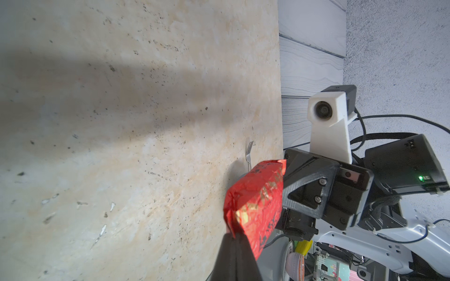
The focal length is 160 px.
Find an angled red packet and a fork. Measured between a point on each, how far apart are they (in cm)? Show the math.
Angled red packet: pixel (253, 198), depth: about 10.8 cm
Fork: pixel (250, 144), depth: about 41.8 cm
Offset across the image: about 5.7 cm
Depth offset = 41.8 - 10.8 = 31.0 cm
Straight-line distance = sqrt(offset across the image^2 + depth offset^2) = sqrt(5.7^2 + 31.0^2) = 31.5 cm
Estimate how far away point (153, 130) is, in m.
0.192
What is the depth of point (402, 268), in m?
0.348
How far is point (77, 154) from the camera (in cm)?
13.6
